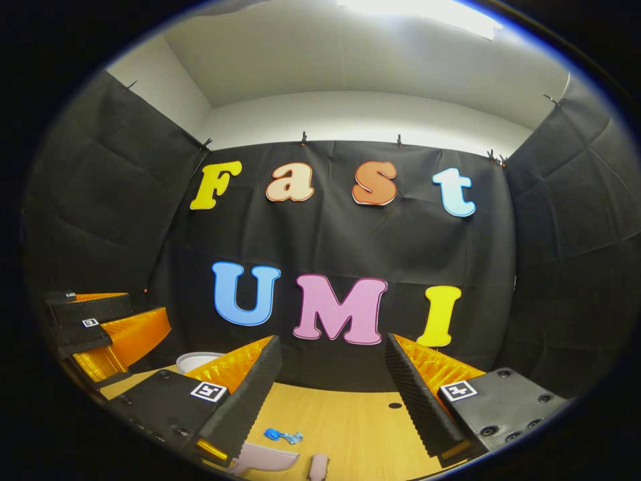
Not the pixel distance, the real one: how far is the surface at (213, 270) from the surface at (189, 244)? No need to be exact. -> 29 cm.
From where the camera stands, is the surface at (256, 256) or the surface at (326, 369) closer? -> The surface at (326, 369).
The surface at (458, 214) — depth? No need to be exact. -> 101 cm.
When you look at this photo, can you tell me which of the two, the surface at (213, 270) or the surface at (342, 317), is positioned farther away from the camera that took it? -> The surface at (213, 270).
What depth would a depth sensor at the camera report for the surface at (189, 244)? No need to be exact. -> 121 cm.
